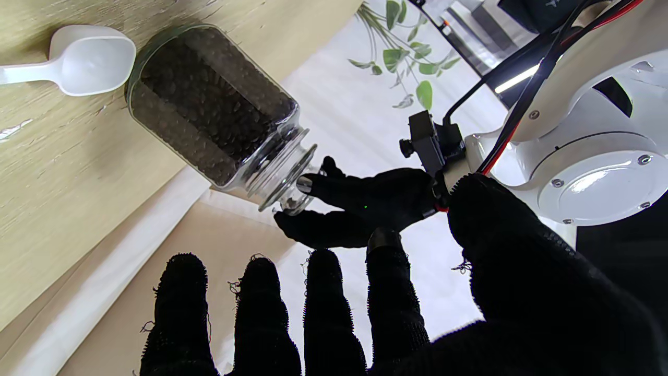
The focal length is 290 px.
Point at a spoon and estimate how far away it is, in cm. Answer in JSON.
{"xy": [86, 67], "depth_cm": 17.1}
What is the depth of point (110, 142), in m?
0.286
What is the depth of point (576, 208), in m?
0.214
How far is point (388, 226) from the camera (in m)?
0.289
